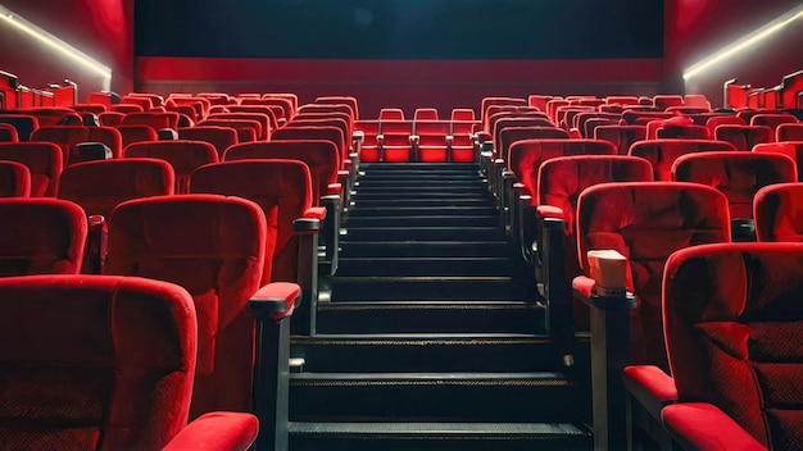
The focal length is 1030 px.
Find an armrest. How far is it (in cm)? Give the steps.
Pixel: (599, 300)
Edges: (572, 286), (635, 306)
Size in the image = sqrt((635 - 572)^2 + (306 - 286)^2) = 66 px
Physical size ≈ 22.2 cm
Depth = focal length * physical size / size in the image = 1030 * 22.2 / 66 = 346.5 cm
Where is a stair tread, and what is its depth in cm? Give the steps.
Pixel: (443, 429)
Edges: (289, 427), (586, 432)
Size in the image = sqrt((586 - 289)^2 + (432 - 427)^2) = 297 px
Physical size ≈ 109.7 cm
Depth = focal length * physical size / size in the image = 1030 * 109.7 / 297 = 380.4 cm
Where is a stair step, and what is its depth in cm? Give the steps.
Pixel: (436, 397)
Edges: (290, 395), (580, 397)
Size in the image = sqrt((580 - 290)^2 + (397 - 395)^2) = 290 px
Physical size ≈ 111.5 cm
Depth = focal length * physical size / size in the image = 1030 * 111.5 / 290 = 396.0 cm
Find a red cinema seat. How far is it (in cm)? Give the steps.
Pixel: (647, 244)
Edges: (633, 360), (661, 182)
Size in the image = sqrt((661 - 633)^2 + (360 - 182)^2) = 180 px
Physical size ≈ 67.6 cm
Depth = focal length * physical size / size in the image = 1030 * 67.6 / 180 = 386.8 cm
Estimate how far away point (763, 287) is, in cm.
288.5
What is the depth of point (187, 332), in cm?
272.7
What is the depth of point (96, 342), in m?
2.710
